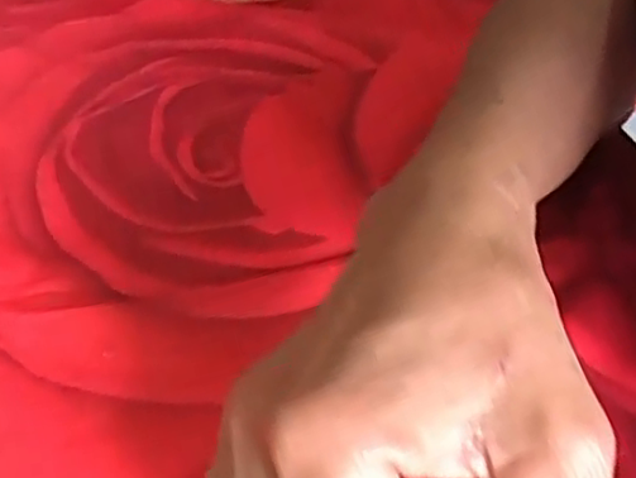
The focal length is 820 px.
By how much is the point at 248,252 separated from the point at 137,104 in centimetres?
12.3

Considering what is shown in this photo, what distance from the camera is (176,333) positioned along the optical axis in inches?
12.08

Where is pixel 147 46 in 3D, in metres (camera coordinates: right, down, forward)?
(-0.093, -0.105, 0.441)

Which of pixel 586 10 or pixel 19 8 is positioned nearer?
pixel 586 10

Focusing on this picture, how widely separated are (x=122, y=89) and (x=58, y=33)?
0.070 metres

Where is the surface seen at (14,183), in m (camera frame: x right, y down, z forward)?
(-0.140, -0.025, 0.373)

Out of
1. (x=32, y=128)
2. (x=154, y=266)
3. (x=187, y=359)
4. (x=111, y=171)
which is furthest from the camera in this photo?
(x=32, y=128)

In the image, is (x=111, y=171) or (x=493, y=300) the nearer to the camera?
(x=493, y=300)

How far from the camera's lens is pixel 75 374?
0.298 m

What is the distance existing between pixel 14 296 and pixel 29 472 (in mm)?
82

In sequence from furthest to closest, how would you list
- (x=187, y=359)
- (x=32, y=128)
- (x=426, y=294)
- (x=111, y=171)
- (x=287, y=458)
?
(x=32, y=128) > (x=111, y=171) > (x=187, y=359) > (x=426, y=294) > (x=287, y=458)

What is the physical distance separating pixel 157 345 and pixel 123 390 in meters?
0.020

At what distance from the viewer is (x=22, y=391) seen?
29.0 centimetres

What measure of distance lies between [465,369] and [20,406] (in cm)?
16.8

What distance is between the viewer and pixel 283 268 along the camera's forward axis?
329mm

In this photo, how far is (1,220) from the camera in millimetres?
356

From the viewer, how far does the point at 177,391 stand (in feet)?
0.958

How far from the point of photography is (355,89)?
1.360 feet

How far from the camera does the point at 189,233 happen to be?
1.127 ft

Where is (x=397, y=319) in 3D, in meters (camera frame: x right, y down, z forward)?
(0.019, 0.019, 0.197)

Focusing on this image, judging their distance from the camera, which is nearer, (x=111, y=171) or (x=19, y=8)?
(x=111, y=171)

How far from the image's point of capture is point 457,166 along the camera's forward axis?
238 millimetres

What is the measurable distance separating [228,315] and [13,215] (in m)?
0.120
